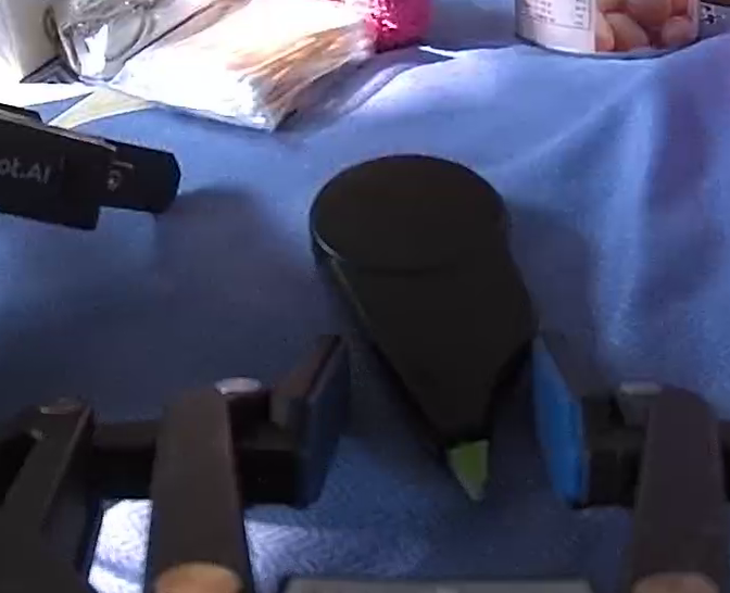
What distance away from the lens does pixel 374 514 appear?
14.4cm

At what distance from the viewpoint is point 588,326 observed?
177mm

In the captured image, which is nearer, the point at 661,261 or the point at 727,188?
the point at 661,261

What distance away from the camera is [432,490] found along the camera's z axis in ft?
0.483

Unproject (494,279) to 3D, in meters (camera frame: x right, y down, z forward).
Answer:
(0.026, -0.003, 0.162)

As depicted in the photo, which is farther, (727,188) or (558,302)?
(727,188)

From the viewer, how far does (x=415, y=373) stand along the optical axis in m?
0.153

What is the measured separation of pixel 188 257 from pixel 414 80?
126 mm

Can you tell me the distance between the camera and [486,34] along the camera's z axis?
1.103 feet

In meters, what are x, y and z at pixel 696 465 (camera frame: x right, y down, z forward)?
(0.034, 0.018, 0.078)

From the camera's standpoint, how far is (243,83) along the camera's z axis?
26.8 cm

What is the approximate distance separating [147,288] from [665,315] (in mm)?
127

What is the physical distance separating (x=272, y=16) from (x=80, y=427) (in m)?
0.249

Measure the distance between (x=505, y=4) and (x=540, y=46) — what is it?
6.3 centimetres

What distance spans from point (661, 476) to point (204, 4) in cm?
29.5

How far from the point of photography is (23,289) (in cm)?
20.9

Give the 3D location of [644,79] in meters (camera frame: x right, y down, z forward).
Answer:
(0.097, -0.073, 0.261)

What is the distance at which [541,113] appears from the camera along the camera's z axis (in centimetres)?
26.5

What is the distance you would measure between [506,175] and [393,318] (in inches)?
3.43

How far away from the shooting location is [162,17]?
1.044ft

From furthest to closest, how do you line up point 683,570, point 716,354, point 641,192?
point 641,192 > point 716,354 > point 683,570

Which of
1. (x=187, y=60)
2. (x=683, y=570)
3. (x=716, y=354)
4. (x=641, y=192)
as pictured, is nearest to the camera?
(x=683, y=570)
